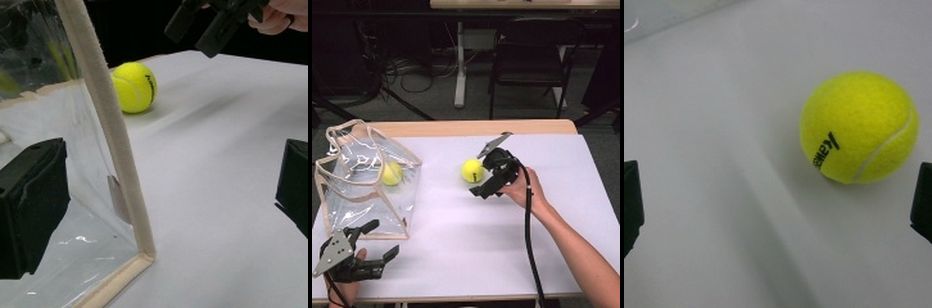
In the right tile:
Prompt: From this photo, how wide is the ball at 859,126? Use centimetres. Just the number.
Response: 6.0

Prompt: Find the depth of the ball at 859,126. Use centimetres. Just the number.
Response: 13.5

